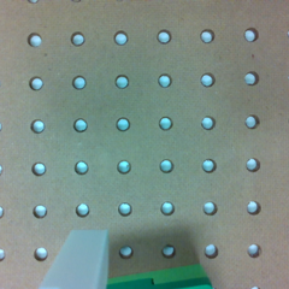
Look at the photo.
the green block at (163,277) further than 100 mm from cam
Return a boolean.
true
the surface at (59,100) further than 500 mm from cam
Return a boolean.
false
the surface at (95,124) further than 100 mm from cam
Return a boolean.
true
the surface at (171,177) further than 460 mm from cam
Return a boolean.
false
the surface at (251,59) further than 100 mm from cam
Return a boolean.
true
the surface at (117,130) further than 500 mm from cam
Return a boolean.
false
